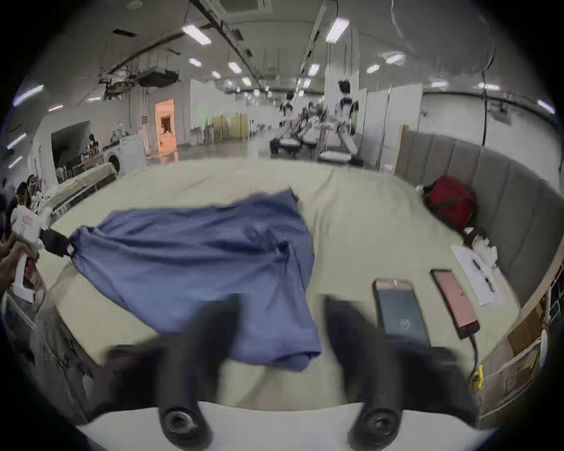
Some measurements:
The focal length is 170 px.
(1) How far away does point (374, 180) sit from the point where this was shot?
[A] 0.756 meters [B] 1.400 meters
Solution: [A]
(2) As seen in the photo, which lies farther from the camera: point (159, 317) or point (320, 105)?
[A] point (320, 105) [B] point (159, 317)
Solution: [A]
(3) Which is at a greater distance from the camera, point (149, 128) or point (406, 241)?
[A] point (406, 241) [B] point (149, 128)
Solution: [B]
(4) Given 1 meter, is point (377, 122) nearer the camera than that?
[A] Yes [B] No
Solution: [B]
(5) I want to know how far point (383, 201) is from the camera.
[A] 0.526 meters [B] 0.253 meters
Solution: [A]
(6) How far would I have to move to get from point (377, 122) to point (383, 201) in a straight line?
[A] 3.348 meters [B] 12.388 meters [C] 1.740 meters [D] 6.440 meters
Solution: [A]
